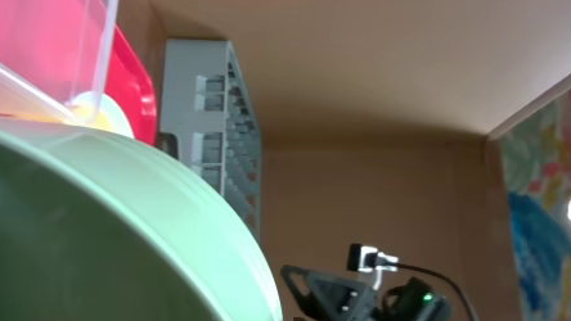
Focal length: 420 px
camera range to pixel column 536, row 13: 0.631 m
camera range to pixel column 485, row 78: 0.823 m
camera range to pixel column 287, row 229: 1.179 m
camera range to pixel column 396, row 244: 1.146 m
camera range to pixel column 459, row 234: 1.148 m
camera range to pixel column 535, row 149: 2.609 m
